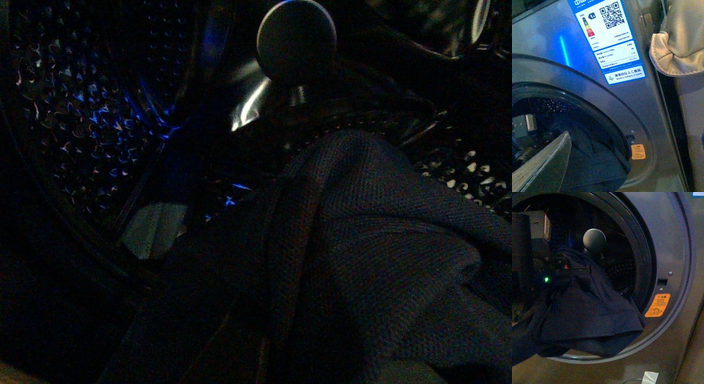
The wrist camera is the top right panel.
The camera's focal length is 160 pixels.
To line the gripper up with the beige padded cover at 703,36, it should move 9.9 centimeters right and 3.7 centimeters up.
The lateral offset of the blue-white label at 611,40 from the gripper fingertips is 1.9 centimeters left.
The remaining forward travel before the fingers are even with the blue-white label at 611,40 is 15.4 centimeters.
